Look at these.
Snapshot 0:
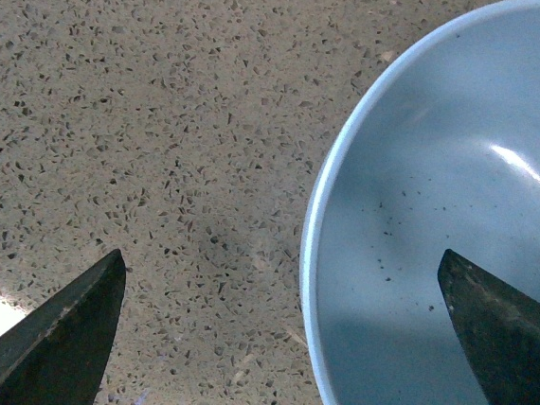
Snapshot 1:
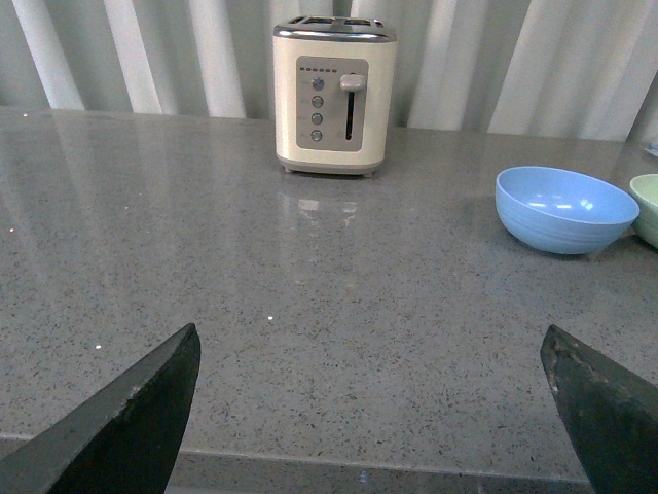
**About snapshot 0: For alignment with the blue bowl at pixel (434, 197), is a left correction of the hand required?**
Nope

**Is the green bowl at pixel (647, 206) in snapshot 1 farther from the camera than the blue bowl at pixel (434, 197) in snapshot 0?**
Yep

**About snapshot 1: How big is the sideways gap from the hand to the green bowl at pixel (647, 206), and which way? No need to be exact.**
315 millimeters to the right

